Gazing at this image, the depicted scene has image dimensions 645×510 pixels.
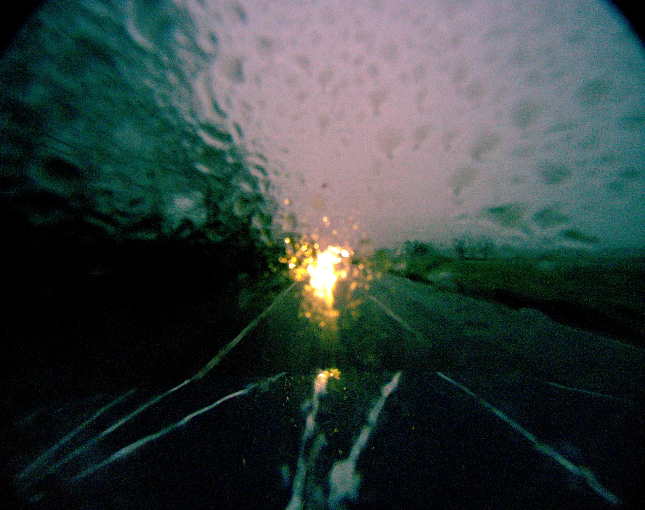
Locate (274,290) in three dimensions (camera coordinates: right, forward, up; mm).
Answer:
(-2701, 12376, -1818)

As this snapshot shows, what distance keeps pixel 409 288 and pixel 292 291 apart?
5.65 metres

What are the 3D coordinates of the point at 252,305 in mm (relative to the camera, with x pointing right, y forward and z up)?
(-2703, 8608, -1834)

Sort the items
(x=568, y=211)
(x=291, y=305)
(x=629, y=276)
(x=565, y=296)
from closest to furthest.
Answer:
(x=568, y=211) < (x=291, y=305) < (x=565, y=296) < (x=629, y=276)

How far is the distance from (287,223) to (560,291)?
183 ft

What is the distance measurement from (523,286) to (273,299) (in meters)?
22.8

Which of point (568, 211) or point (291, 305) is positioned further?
point (291, 305)

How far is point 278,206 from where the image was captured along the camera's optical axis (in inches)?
996

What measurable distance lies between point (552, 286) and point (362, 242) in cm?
2667

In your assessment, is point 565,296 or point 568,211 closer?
point 568,211

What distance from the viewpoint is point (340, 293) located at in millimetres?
9418

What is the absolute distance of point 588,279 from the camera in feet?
85.9

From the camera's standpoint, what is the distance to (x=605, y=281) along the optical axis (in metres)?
24.3

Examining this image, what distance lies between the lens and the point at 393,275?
18.8 metres

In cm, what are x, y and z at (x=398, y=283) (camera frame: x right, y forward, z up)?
(430, 1306, -147)

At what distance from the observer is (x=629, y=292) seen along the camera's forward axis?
17372mm

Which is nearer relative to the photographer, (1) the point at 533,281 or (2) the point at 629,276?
(1) the point at 533,281

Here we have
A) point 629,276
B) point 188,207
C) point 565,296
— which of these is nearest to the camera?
point 565,296

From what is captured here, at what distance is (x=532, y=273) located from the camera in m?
34.4

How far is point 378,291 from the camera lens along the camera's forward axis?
9919 mm

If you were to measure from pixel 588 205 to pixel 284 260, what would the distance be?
34.1 meters

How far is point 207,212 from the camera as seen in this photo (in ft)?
69.0

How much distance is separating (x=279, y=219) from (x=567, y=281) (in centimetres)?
5613
